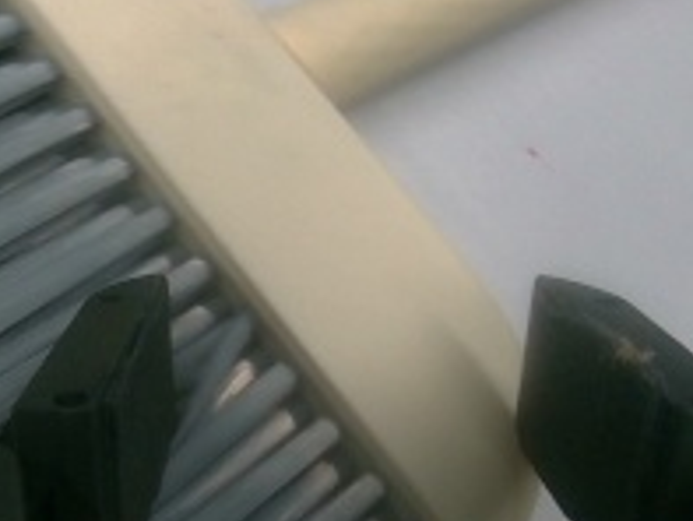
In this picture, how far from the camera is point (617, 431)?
roughly 8.1 centimetres
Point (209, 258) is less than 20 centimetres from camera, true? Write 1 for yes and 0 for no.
1
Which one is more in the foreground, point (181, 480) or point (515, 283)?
point (181, 480)
